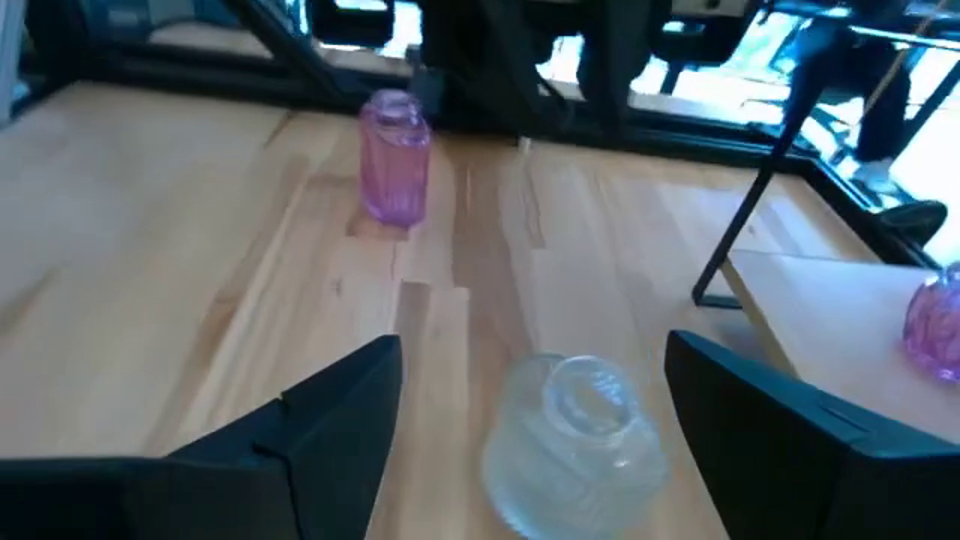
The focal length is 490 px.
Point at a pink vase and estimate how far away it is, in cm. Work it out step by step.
Position in the image: (395, 129)
Edge pixels: (395, 90), (395, 224)
Size in pixels = 224 - 90 = 134 px
Actual size: about 9.3 cm
Depth = focal length * actual size / size in pixels = 490 * 9.3 / 134 = 34.0 cm
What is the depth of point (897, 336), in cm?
27.8
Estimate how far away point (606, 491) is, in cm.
18.2
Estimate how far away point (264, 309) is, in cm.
28.1
